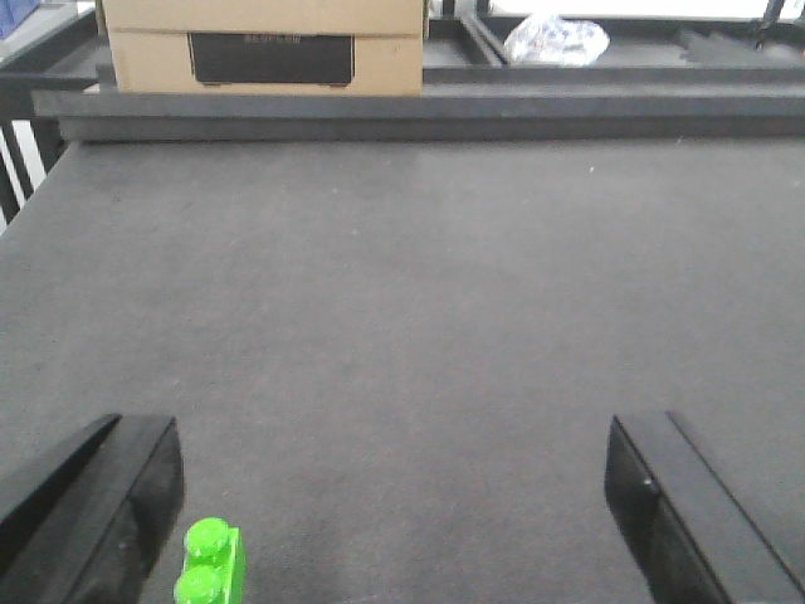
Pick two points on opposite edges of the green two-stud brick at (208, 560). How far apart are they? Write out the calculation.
Actual span ~ 4.0 cm
Edges: (184, 560), (245, 560)
Span in pixels = 245 - 184 = 61 px
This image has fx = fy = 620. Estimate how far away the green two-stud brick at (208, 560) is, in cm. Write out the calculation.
Depth = focal length * actual span / span in pixels = 620 * 4.0 / 61 = 40.7 cm
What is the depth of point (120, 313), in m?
0.643
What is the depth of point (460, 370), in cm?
58.4
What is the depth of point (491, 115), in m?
1.029
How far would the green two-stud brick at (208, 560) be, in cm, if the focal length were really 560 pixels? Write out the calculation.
Depth = focal length * actual span / span in pixels = 560 * 4.0 / 61 = 36.7 cm
